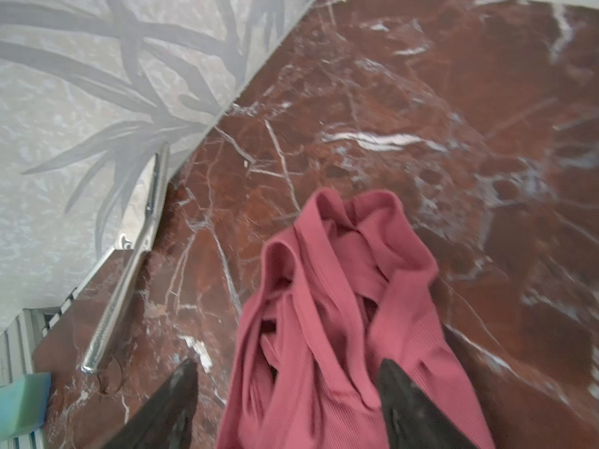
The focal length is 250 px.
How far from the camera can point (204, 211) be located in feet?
1.069

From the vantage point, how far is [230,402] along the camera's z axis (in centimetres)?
21.0

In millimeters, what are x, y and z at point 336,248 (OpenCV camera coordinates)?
(31, 19, 218)

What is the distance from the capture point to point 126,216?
352mm

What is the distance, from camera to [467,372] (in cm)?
18.8

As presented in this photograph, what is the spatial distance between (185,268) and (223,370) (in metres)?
0.122

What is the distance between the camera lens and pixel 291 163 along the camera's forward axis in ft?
0.990

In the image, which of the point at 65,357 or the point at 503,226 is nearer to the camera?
the point at 503,226

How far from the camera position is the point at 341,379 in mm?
176

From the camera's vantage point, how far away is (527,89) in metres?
0.236

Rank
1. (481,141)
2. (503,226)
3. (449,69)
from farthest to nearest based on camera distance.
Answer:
1. (449,69)
2. (481,141)
3. (503,226)

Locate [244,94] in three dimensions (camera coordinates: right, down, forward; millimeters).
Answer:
(-83, -180, 372)

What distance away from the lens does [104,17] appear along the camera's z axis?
11.50 inches

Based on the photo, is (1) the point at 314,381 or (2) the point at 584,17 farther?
(2) the point at 584,17

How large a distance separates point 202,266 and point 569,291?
32.3 centimetres

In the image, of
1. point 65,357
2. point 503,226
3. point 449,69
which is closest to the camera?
point 503,226

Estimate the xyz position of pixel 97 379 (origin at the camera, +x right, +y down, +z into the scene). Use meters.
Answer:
(-0.251, 0.180, 0.298)

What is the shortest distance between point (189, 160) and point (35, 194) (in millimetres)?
215

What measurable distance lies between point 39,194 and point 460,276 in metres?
0.517

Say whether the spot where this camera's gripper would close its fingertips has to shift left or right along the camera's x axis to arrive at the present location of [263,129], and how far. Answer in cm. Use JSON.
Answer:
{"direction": "left", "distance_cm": 4.2}

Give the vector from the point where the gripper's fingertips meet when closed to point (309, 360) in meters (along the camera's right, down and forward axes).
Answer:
(0.014, 0.045, 0.098)

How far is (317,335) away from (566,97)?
0.273 meters

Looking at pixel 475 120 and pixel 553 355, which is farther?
pixel 475 120

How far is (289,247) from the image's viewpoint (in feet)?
0.654

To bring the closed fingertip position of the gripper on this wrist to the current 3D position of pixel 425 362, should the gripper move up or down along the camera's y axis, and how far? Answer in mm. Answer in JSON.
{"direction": "down", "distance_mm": 37}

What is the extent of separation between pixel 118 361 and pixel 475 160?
436 millimetres

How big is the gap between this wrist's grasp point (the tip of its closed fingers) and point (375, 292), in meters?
0.120
